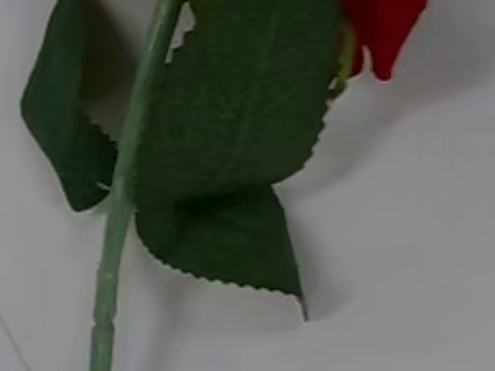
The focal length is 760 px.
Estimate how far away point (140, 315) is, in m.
0.192
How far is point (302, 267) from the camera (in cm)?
18.3
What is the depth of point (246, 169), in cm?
15.9
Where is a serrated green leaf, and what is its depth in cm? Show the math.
Location: (53, 111)
Endpoints: (48, 23), (83, 209)
Apparent size = √((83 − 48)² + (209 − 23)²) = 189 px
Real size ≈ 4.4 cm
Depth = focal length × real size / apparent size = 760 × 4.4 / 189 = 17.7 cm
